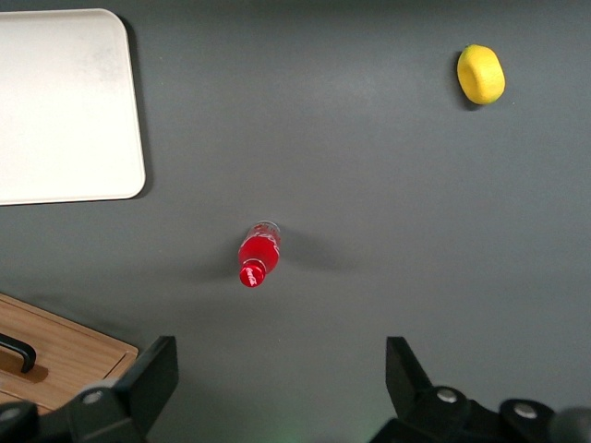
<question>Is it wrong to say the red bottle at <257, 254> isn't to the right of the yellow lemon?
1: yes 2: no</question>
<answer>2</answer>
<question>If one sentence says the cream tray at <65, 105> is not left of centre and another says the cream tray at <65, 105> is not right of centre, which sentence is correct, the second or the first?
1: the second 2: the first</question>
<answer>1</answer>
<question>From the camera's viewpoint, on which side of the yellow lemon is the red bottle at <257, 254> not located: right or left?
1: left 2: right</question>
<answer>2</answer>
